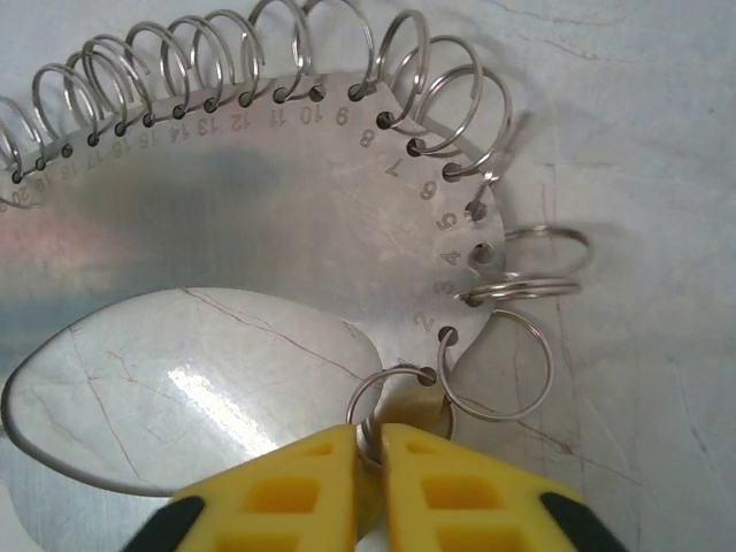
range to the point at 500,79: 9.8 cm.
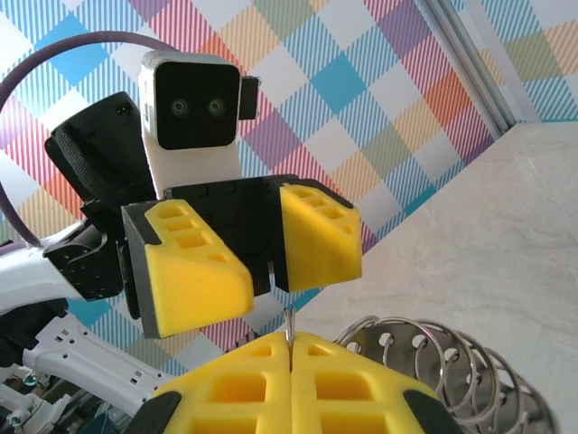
range to the point at 475,335: 42.5 cm.
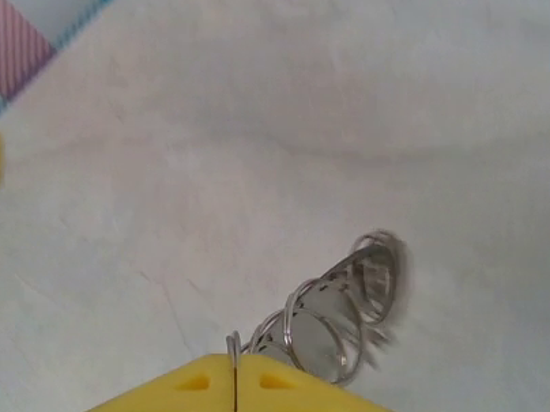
range to the point at 52,312: 36.1 cm.
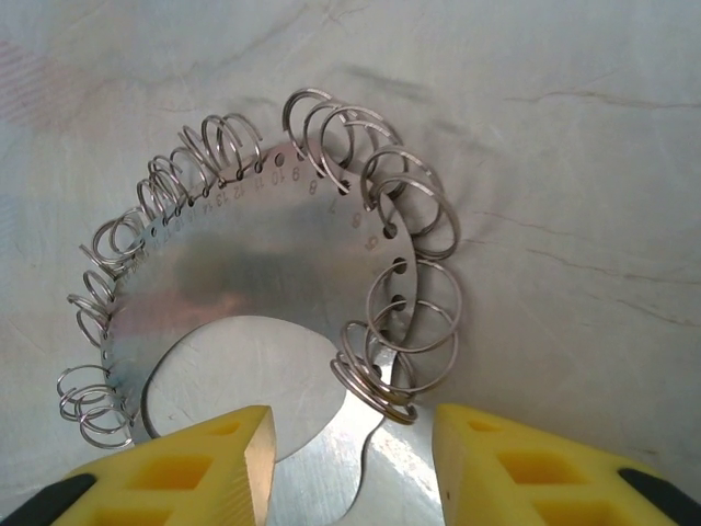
range to the point at 312,141: 12.8 cm.
